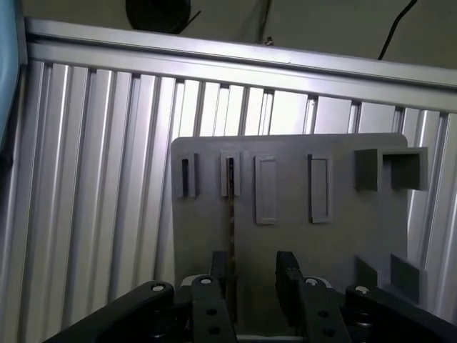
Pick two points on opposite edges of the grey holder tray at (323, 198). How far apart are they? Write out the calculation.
Actual span: about 20.4 cm
Opposite edges: (174, 237), (406, 232)
Apparent span = sqrt((406 - 174)^2 + (237 - 232)^2) = 232 px
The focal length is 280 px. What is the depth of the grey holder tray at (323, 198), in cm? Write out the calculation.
Depth = focal length * actual span / apparent span = 280 * 20.4 / 232 = 24.6 cm
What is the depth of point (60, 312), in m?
0.256
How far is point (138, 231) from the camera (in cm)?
25.3
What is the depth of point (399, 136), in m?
0.243
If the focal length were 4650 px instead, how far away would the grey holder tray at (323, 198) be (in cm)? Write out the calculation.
Depth = focal length * actual span / apparent span = 4650 * 20.4 / 232 = 408.9 cm
